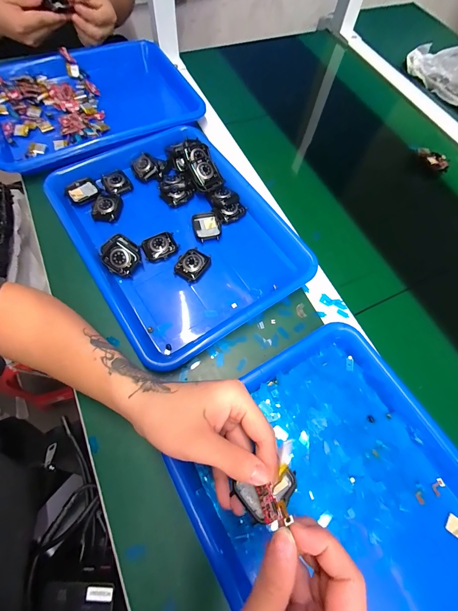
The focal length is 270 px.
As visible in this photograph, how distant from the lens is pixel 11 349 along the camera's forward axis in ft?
0.86

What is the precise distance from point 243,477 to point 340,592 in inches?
3.02

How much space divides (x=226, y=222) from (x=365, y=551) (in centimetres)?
40.1

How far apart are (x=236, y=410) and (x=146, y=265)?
0.23 meters

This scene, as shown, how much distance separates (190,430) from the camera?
0.20 meters

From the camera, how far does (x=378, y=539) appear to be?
0.26 meters

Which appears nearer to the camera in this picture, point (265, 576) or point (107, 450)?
point (265, 576)

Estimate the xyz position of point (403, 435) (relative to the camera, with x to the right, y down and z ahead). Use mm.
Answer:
(189, 140, 294)

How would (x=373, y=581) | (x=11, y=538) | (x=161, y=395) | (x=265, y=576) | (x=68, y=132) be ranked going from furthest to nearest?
1. (x=68, y=132)
2. (x=11, y=538)
3. (x=373, y=581)
4. (x=161, y=395)
5. (x=265, y=576)

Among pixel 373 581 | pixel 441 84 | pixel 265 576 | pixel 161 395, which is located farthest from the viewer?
pixel 441 84

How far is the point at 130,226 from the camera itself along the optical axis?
0.40 m

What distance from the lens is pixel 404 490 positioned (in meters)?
0.27

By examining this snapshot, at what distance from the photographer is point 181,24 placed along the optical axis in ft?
3.30

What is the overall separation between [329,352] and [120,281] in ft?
0.90

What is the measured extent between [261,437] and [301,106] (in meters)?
0.83

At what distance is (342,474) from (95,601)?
278 millimetres

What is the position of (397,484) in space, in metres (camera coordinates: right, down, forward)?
(0.171, 0.182, 0.276)

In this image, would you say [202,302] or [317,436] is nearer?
[317,436]

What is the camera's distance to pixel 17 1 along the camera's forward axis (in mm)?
483

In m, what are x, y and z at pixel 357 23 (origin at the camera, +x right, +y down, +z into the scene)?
(0.294, -0.644, 0.621)

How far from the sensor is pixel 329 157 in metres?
0.67

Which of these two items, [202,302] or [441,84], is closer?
[202,302]

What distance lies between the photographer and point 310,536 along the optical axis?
0.17 m
